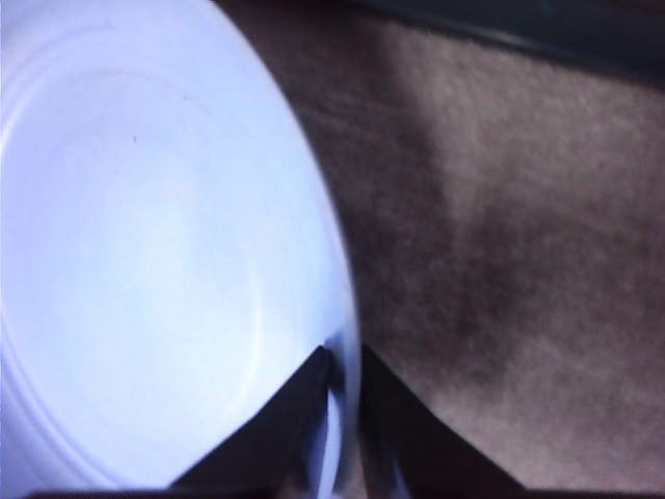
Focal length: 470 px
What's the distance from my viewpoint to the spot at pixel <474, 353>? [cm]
11.7 cm
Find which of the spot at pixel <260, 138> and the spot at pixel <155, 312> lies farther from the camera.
The spot at pixel <155, 312>
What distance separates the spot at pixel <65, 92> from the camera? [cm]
15.5 cm
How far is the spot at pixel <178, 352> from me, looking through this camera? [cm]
15.4 cm
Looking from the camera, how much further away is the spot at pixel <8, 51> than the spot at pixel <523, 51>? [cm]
5.5 cm
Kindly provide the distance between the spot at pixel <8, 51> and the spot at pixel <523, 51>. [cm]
16.1 cm
